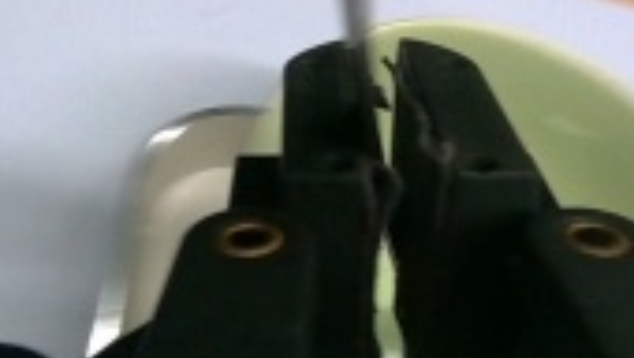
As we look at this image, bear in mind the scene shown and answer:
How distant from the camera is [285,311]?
0.065m

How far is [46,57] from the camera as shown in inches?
8.67

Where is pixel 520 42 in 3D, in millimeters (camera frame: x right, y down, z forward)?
(48, -32, 189)

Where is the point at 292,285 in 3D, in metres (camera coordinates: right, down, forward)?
(-0.002, 0.009, 0.068)

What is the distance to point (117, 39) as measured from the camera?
0.232m

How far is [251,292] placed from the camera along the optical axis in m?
0.067

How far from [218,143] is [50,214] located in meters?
0.045

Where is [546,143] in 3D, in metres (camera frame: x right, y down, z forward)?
(0.057, -0.009, 0.203)

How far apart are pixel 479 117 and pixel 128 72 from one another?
156 millimetres

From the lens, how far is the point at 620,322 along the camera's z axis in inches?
2.51

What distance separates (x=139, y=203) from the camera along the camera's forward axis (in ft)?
0.629

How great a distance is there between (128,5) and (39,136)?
2.13 inches

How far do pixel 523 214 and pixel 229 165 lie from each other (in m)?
0.146

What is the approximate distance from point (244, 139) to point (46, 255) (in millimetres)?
57

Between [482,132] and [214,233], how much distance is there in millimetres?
32

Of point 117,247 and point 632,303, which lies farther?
point 117,247

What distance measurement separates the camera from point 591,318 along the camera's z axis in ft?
0.211

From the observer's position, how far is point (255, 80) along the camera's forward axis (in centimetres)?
24.2

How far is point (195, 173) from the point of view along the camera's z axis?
21.4 cm
